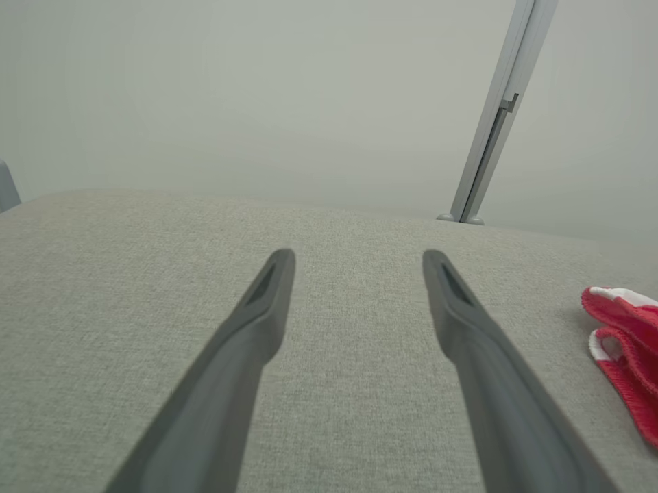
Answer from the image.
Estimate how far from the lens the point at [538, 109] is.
Roughly 0.589 meters
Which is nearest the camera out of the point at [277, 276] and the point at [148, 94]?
The point at [277, 276]
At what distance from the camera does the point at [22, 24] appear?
Roughly 0.609 meters
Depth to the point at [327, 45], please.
Roughly 0.571 meters
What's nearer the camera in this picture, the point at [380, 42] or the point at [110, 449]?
The point at [110, 449]
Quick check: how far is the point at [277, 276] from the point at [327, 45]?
Roughly 0.597 meters
